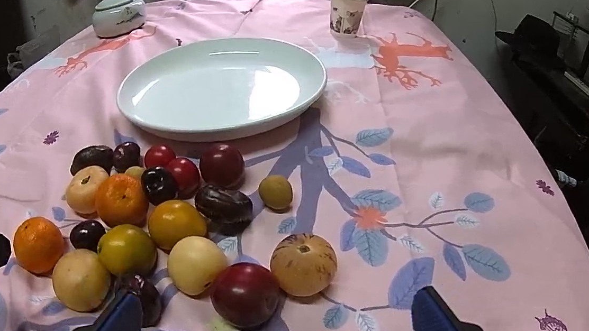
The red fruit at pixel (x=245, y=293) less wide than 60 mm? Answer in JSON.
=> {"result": true}
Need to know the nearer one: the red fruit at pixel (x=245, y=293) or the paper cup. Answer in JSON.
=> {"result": "red fruit"}
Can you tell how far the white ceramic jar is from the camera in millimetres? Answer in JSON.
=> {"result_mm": 584}
